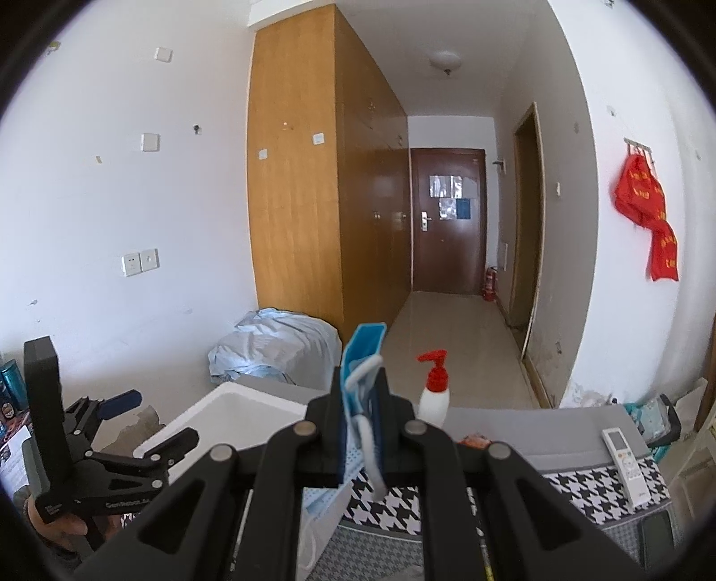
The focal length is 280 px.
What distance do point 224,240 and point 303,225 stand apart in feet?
1.450

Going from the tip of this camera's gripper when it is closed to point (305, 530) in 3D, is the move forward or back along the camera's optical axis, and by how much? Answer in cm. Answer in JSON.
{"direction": "forward", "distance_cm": 5.7}

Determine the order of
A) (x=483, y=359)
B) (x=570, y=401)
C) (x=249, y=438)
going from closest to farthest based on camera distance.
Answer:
1. (x=249, y=438)
2. (x=570, y=401)
3. (x=483, y=359)

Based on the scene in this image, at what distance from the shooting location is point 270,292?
161.2cm

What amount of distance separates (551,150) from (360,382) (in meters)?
1.953

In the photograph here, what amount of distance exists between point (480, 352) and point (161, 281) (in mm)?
2275

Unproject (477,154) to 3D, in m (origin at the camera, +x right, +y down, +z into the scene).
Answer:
(1.583, -1.991, 2.995)

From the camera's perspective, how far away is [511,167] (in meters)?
2.297

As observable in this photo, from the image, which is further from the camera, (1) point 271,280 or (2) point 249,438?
(1) point 271,280

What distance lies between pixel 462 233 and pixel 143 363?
3.632 m

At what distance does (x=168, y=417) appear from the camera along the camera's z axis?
999 millimetres

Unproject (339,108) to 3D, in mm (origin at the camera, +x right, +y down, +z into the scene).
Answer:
(-97, -1042, 1184)

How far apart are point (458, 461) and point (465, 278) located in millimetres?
3824

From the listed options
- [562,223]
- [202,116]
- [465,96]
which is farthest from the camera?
[465,96]

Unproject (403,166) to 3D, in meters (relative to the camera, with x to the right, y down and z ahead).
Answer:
(0.529, -1.622, 2.896)

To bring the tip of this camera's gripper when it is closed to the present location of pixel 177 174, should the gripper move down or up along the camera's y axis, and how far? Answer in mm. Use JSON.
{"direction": "up", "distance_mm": 639}

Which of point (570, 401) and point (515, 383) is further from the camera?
point (515, 383)

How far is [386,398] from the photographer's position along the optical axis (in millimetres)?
90

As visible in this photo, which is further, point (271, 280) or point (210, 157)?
point (271, 280)

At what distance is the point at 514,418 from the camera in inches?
17.03

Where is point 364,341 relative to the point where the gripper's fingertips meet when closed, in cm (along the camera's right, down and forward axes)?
(0.1, -2.2, -2.2)

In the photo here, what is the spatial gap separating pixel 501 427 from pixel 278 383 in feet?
1.601

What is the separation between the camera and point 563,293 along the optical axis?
4.100ft

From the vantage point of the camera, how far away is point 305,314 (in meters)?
1.575

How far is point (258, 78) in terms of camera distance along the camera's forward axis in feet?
3.838

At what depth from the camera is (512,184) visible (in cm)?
233.4

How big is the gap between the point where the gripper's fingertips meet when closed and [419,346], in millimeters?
2275
